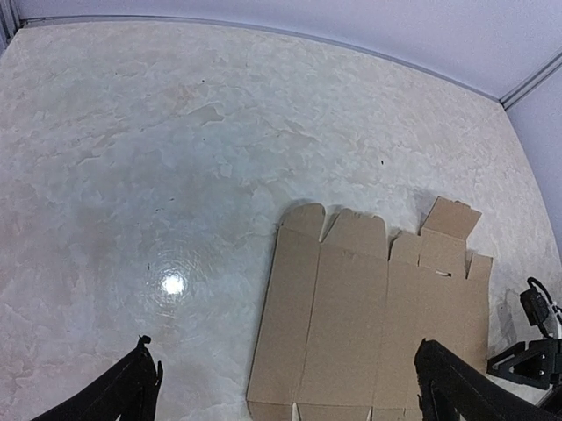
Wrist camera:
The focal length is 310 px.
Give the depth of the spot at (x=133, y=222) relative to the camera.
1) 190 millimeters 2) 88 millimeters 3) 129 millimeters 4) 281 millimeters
4)
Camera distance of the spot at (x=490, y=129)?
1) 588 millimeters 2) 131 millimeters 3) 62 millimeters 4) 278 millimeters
1)
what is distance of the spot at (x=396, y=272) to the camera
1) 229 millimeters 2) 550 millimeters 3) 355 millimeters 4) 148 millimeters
3)
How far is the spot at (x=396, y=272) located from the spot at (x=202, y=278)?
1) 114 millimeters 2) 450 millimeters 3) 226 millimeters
3)
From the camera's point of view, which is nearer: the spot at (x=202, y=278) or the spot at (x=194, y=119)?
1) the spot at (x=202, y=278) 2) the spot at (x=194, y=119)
1)
